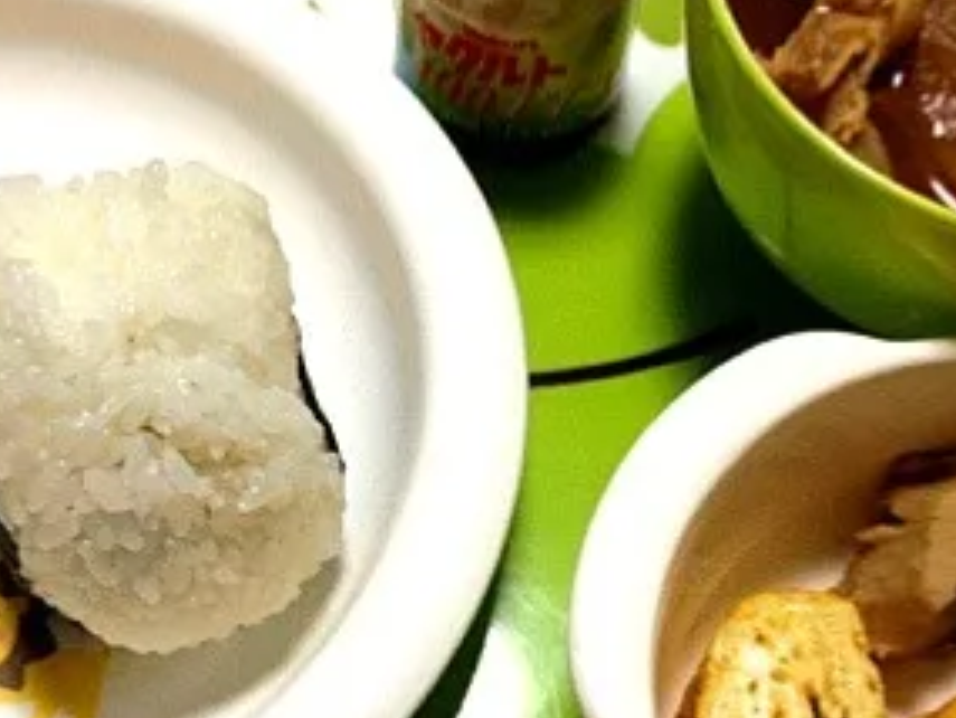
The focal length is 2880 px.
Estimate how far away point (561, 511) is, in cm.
41.8
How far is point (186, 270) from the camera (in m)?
0.391
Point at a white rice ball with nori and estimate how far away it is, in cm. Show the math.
Pixel: (142, 400)
Opposite edges: (65, 186), (223, 635)
Span in the image = √((223 - 65)² + (635 - 186)²) = 476 px
Physical span ≈ 6.4 cm
Distance from the camera = focal length × physical span / span in the image = 2880 × 6.4 / 476 = 38.7 cm
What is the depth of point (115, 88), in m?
0.448
